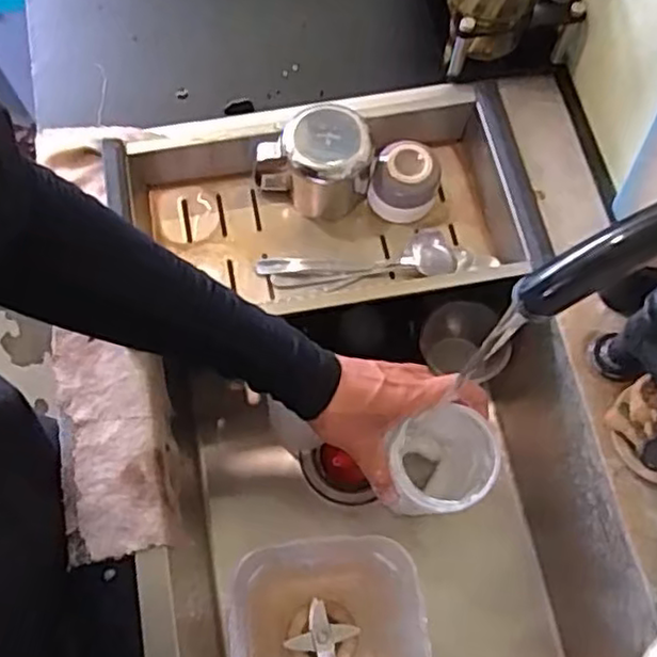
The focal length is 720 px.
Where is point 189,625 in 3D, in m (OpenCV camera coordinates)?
(-0.123, 0.263, 0.620)

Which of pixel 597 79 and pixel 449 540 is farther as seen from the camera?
pixel 449 540

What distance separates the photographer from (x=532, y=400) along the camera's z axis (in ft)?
2.75

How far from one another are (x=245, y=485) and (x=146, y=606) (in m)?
0.49

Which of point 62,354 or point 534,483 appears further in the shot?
point 534,483

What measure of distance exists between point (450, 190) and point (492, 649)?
464 mm

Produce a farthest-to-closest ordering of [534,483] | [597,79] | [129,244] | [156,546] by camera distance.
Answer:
[534,483], [597,79], [156,546], [129,244]

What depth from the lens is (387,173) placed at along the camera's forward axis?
2.202 ft

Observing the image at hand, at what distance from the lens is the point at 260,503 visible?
3.321 ft

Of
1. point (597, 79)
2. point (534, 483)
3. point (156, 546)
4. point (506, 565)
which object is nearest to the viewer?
point (156, 546)

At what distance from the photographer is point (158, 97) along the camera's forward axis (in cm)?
70.7

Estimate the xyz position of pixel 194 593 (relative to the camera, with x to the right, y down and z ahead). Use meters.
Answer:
(-0.122, 0.241, 0.639)

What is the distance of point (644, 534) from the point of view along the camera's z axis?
55.9 cm

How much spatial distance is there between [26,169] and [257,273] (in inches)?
11.92

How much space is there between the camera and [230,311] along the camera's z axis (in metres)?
0.50

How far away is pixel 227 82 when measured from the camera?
71.0 cm

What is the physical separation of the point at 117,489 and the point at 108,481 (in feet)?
0.03

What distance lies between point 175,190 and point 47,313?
0.28m

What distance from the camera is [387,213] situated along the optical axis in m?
0.70

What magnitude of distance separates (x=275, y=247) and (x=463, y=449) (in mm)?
283

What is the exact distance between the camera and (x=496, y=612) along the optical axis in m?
0.73

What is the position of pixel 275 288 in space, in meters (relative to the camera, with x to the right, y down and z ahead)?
(-0.051, -0.038, 0.682)

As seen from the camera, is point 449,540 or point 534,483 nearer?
point 449,540
